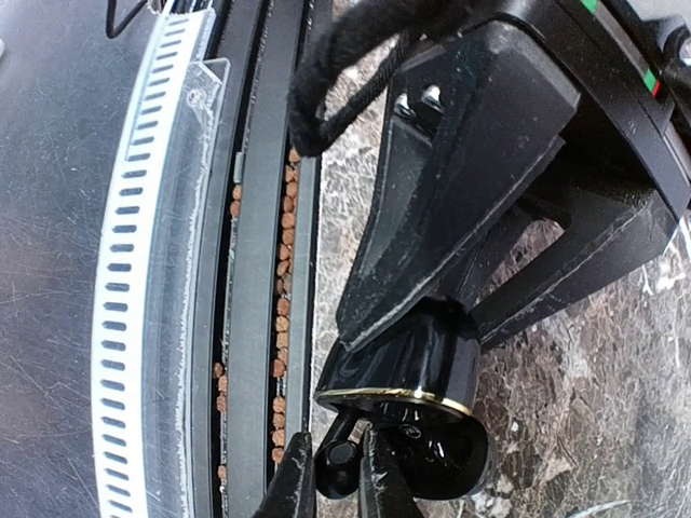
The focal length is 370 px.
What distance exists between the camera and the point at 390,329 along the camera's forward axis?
85 mm

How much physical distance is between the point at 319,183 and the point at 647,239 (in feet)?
0.470

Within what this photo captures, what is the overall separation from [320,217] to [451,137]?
11.8 centimetres

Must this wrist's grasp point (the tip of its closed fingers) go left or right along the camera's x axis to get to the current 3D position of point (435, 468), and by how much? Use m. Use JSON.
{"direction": "right", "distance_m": 0.025}

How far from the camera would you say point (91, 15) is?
227 mm

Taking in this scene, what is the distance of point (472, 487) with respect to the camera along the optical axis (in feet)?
0.235

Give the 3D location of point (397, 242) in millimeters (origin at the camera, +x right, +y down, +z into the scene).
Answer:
(13, -4, 79)

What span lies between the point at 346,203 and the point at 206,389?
11.4 cm

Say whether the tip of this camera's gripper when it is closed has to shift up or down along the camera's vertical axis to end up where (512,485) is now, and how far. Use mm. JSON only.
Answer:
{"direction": "down", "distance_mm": 58}

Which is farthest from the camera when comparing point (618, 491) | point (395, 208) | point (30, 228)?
point (30, 228)

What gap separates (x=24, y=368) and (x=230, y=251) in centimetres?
17.2

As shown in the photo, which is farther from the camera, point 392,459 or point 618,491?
point 618,491

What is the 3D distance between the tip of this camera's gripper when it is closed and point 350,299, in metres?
0.042

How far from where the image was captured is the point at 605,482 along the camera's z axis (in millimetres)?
135

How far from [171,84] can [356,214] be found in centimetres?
14.4

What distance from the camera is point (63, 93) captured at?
0.212 metres

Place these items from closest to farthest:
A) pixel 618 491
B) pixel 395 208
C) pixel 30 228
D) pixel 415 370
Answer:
1. pixel 415 370
2. pixel 395 208
3. pixel 618 491
4. pixel 30 228

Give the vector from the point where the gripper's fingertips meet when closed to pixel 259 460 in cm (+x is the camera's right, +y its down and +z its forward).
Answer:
(-3.7, 4.6, 6.6)

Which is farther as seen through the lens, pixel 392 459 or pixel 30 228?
pixel 30 228

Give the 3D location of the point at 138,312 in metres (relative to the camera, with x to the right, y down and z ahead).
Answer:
(-0.104, 0.028, 0.176)

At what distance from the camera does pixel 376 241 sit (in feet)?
0.317

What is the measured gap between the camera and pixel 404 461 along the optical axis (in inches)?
3.40

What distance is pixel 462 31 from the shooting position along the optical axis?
0.060 meters

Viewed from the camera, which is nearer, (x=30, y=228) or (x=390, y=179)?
(x=390, y=179)

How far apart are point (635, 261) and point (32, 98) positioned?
0.384 meters

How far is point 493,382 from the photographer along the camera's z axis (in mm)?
154

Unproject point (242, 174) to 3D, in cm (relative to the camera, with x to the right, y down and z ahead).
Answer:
(-5.0, -4.6, 19.0)
